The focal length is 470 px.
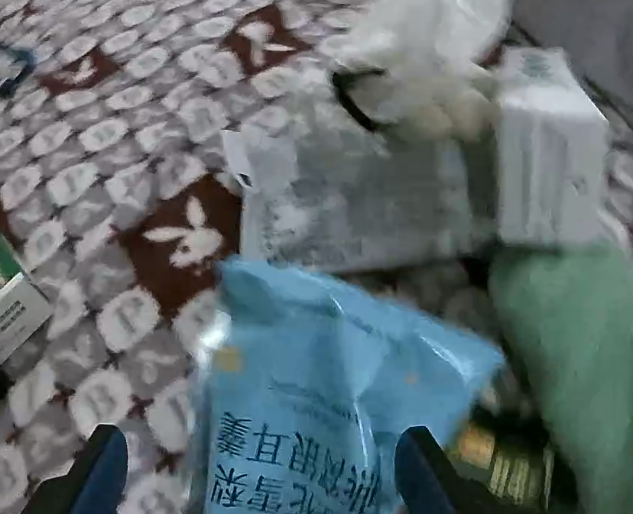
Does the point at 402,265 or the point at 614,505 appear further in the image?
the point at 402,265

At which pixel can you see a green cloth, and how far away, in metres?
[585,360], 0.124 metres

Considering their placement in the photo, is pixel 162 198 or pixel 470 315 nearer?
pixel 470 315

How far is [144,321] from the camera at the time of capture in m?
0.184

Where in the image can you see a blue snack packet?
(310,459)

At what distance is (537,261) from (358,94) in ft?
0.262

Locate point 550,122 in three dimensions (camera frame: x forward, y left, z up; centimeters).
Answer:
(12.5, -7.0, 4.1)

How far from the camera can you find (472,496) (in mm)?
81

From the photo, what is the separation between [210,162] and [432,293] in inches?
4.92

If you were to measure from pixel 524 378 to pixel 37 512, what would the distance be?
16.0 centimetres

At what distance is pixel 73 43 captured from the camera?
12.29 inches

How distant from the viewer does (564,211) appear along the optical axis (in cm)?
13.7

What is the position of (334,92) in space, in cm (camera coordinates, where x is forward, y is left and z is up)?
(15.4, -0.7, 5.6)

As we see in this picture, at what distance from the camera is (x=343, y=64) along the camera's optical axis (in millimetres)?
151

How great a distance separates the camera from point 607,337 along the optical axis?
12.4 cm

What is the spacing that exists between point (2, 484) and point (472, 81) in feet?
0.763

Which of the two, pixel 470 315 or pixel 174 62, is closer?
pixel 470 315

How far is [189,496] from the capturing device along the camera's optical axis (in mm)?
143

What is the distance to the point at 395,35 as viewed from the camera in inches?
5.49
